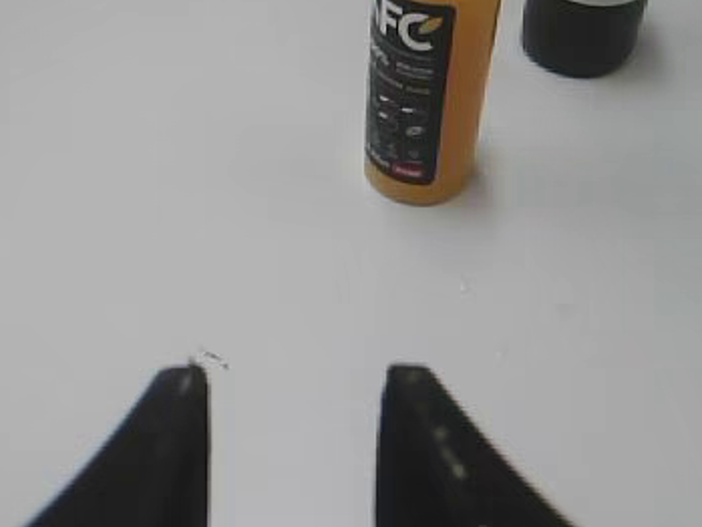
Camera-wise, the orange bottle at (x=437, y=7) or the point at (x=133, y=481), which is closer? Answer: Going with the point at (x=133, y=481).
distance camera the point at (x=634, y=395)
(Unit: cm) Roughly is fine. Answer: Depth: 41 centimetres.
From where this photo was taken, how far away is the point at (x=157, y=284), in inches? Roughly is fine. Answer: Depth: 17 inches.
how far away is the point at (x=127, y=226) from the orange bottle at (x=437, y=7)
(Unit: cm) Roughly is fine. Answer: About 18 centimetres apart.
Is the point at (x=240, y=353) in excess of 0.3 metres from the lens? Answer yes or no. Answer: yes
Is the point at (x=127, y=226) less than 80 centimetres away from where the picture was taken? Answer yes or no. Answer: yes
